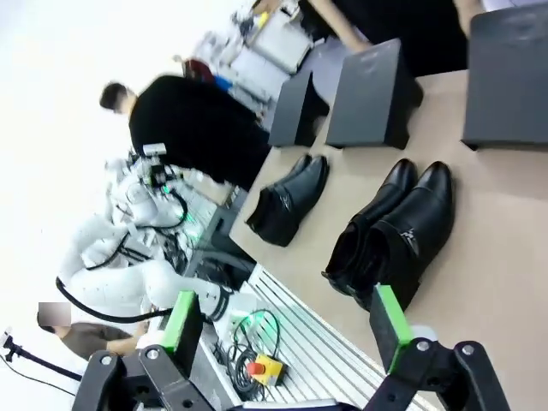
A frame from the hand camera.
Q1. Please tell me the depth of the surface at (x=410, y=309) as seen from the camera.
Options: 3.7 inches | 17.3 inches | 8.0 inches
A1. 17.3 inches

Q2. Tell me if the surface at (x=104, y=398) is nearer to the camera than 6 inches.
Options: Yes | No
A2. Yes

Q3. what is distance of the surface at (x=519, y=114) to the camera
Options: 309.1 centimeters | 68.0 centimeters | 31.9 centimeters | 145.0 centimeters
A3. 31.9 centimeters

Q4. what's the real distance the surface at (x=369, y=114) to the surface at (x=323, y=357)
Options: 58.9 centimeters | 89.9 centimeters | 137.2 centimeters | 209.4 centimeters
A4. 58.9 centimeters

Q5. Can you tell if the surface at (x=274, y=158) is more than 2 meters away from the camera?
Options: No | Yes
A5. No

